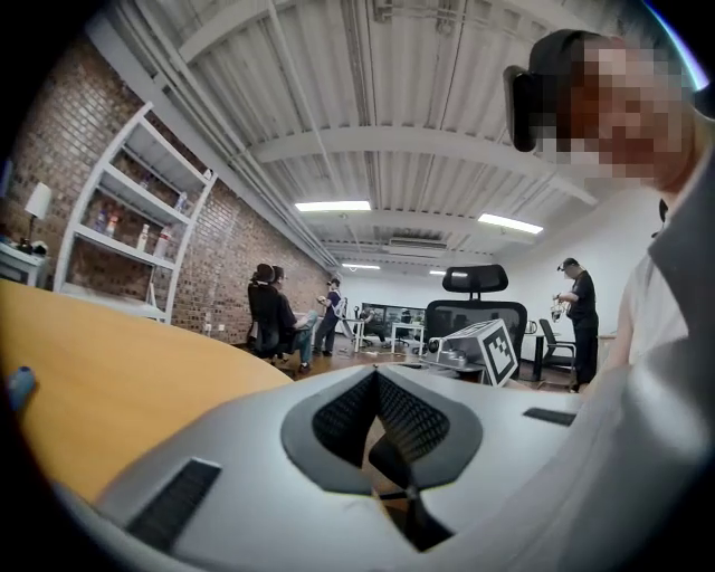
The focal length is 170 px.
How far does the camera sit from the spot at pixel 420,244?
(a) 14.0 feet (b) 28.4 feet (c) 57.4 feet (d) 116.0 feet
a
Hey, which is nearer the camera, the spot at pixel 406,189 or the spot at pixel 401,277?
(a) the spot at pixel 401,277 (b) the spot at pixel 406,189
b
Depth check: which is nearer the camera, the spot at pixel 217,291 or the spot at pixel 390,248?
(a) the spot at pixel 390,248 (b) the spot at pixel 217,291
b
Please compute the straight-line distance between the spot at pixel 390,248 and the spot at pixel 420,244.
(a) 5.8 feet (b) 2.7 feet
b
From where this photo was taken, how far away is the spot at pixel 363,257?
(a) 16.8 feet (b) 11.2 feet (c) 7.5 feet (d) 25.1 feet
a
